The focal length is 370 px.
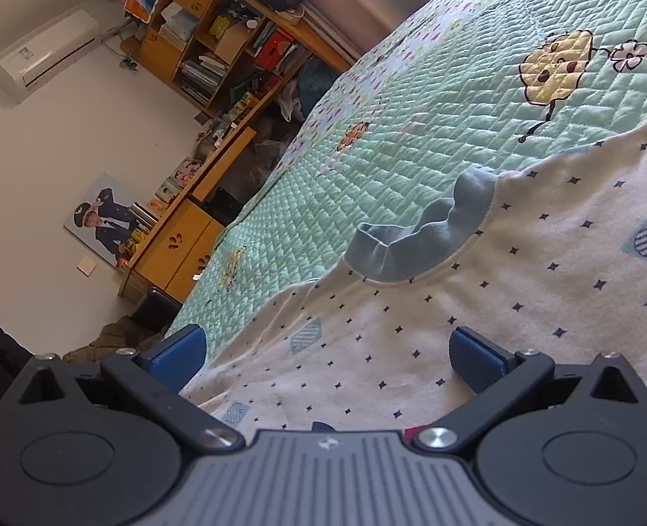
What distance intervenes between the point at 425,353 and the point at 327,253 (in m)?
0.199

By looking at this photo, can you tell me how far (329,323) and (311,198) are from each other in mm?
289

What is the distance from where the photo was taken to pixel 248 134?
73.20 inches

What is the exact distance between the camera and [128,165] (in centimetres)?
197.6

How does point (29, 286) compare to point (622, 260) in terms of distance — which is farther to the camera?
point (29, 286)

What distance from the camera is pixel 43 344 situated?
144.4cm

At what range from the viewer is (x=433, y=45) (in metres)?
0.575

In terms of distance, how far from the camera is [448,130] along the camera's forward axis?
28.8 centimetres

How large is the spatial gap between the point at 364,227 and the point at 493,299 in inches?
4.99

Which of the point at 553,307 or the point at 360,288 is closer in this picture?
the point at 553,307

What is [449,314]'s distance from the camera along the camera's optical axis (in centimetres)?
16.3

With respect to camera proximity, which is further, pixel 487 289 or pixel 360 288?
pixel 360 288

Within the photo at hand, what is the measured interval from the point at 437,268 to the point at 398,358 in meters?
0.051

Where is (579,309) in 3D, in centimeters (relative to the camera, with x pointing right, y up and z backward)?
(8.8, -1.7, -10.6)

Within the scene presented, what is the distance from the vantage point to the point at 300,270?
383mm

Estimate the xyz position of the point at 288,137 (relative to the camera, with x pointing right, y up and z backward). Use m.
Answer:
(-0.215, 0.768, -2.204)

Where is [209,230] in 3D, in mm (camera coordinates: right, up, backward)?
(-505, 138, -1600)

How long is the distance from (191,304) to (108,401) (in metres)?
0.738

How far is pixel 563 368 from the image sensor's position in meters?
0.075

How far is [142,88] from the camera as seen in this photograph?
2.172 meters

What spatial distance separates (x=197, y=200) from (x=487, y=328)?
64.56 inches

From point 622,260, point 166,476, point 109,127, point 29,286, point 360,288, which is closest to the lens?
point 166,476

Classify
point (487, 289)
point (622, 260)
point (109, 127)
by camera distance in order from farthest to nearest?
point (109, 127)
point (487, 289)
point (622, 260)
